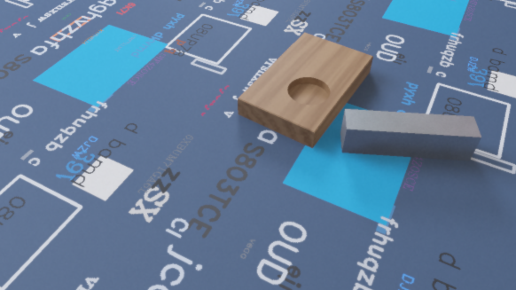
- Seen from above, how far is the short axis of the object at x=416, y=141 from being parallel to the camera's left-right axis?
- 86 degrees
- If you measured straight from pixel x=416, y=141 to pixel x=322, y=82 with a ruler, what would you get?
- 6.4 cm
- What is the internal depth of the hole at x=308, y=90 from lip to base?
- 0.5 cm
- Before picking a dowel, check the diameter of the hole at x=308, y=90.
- 2.4 cm
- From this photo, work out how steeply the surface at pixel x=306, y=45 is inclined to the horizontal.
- 0 degrees
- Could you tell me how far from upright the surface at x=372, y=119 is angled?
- 90 degrees
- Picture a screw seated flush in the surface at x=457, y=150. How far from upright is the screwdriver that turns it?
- 90 degrees
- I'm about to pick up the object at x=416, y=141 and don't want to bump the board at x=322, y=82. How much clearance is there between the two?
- 0.8 cm
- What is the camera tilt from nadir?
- 42 degrees
